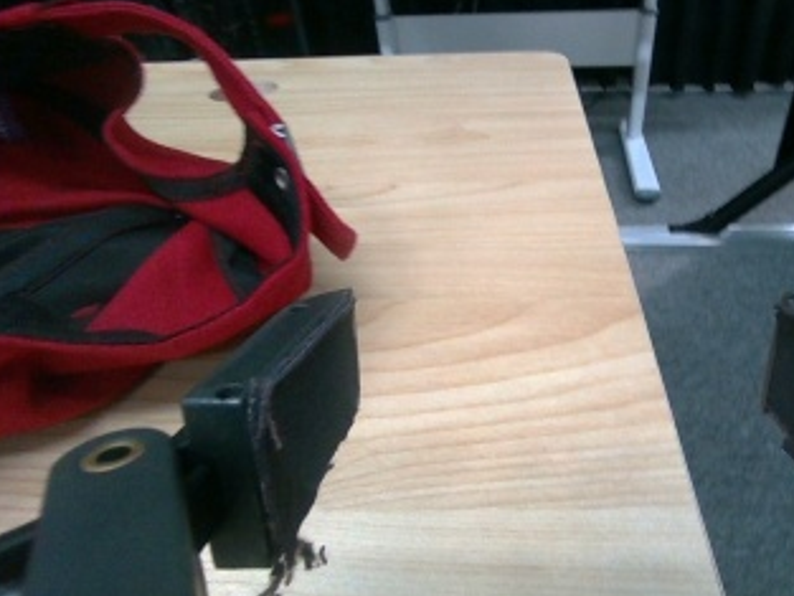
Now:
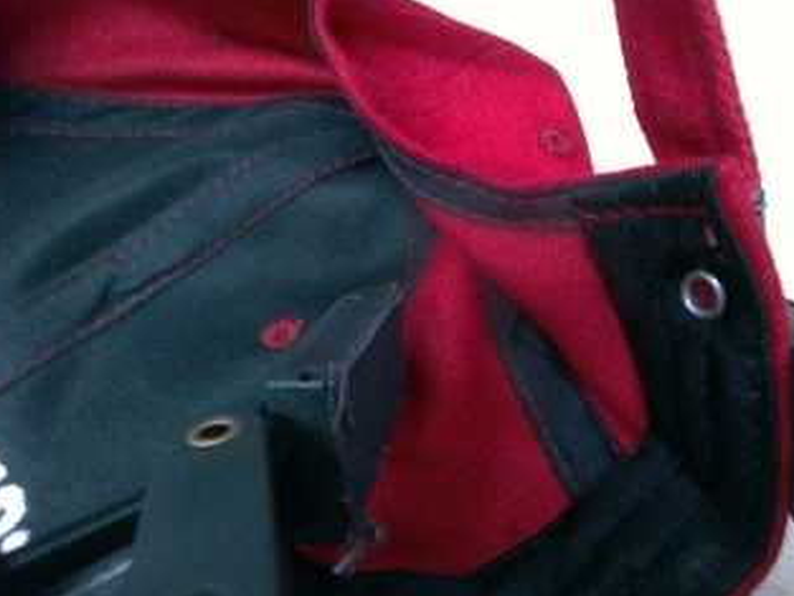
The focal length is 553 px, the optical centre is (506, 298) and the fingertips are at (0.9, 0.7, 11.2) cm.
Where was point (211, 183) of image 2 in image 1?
[45, 244]
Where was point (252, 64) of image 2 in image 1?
[82, 197]
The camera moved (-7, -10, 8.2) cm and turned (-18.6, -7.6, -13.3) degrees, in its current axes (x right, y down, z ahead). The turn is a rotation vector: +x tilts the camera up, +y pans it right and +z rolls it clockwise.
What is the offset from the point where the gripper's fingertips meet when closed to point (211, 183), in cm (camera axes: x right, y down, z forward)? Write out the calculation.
In image 1: (45, 244)
Lens distortion: small
Corrected for the turn = (45, 244) rotated by (18.6, 7.6, 13.3) degrees = (158, -37)
Shift in y = -37 - 183 = -220 px
Pixels from centre = -37 - 298 = -335 px
Depth = (focal length * move down - pixels from centre * move ahead) / shift = (553 * (-10) - (-335) * 8.2) / (-220) = (-5530 - (-2747)) / (-220) = -2783 / (-220) = 12.7 cm
Right of the camera = (x - centre x) * depth / focal length = (211 - 506) * 12.7 / 553 = -6.8 cm
Down from the camera = (y - centre y) * depth / focal length = (183 - 298) * 12.7 / 553 = -2.6 cm
From the fingertips = (right, down, depth) - fingertips = (-6.8, -2.6, 12.7) - (0.9, 0.7, 11.2) = (-7.7, -3.3, 1.5) cm
If I closed now, would that point be between the fingertips? no
